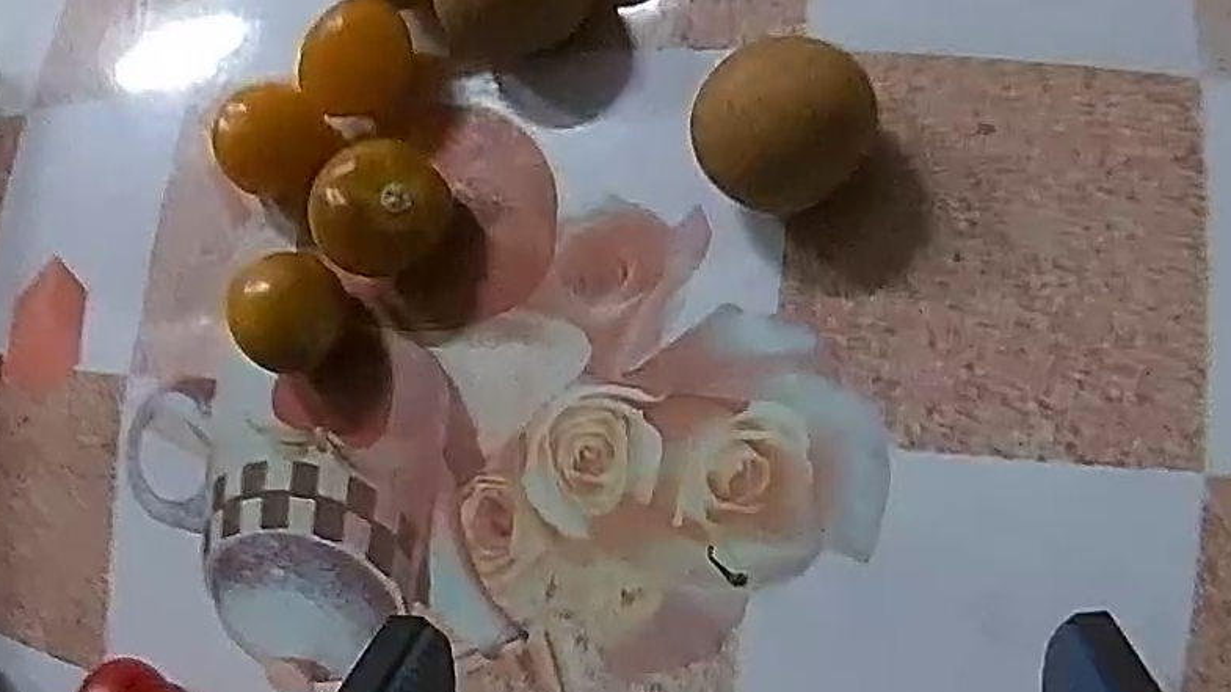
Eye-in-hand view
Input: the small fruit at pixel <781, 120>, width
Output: ~2.6 centimeters
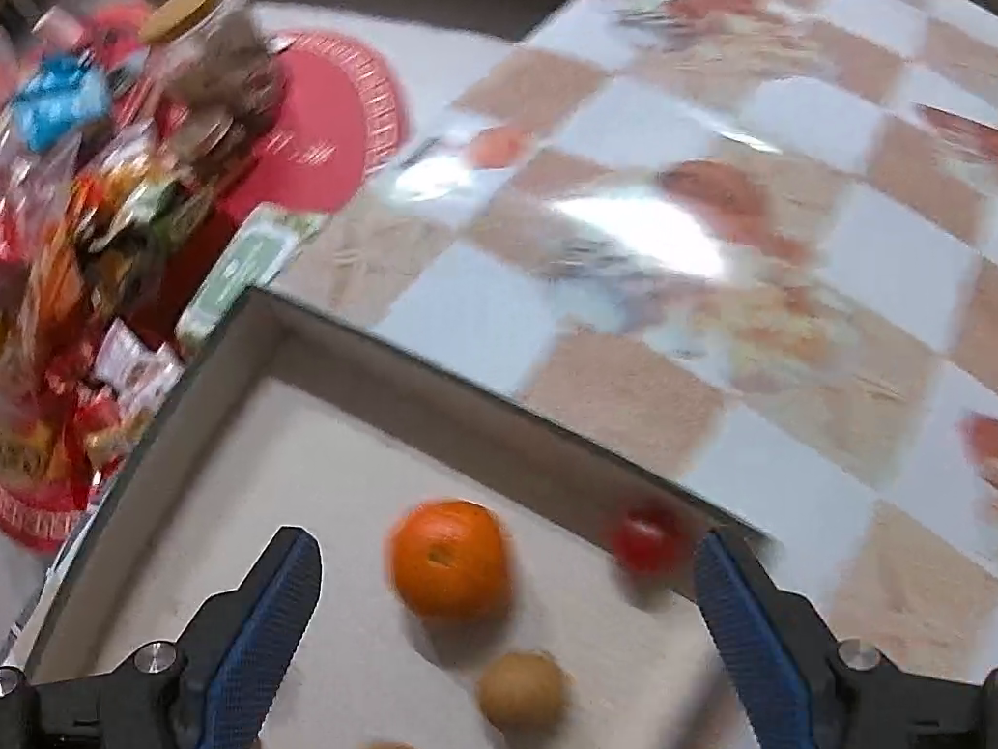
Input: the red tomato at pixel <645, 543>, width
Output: ~2.1 centimeters
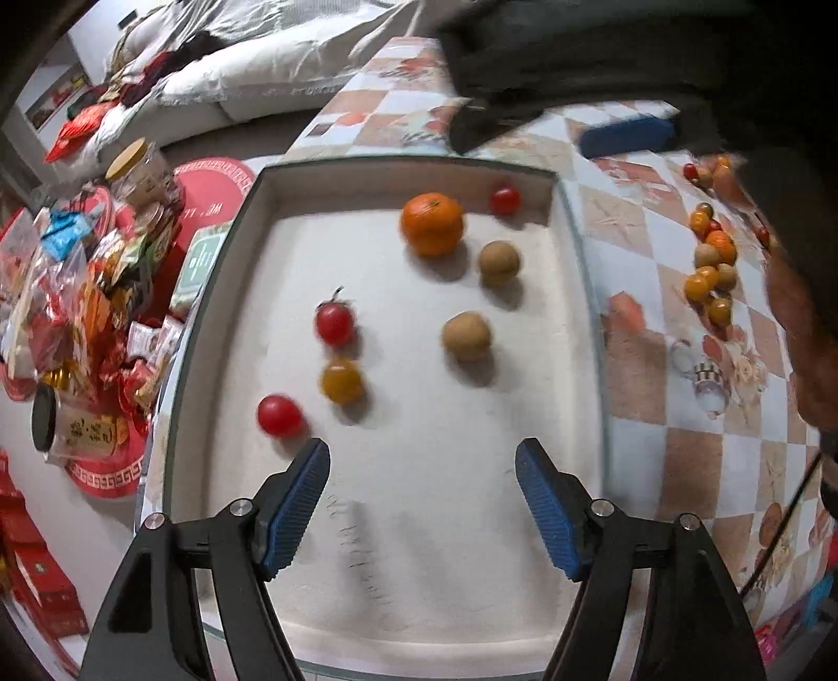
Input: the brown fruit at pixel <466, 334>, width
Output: ~2.3 centimeters
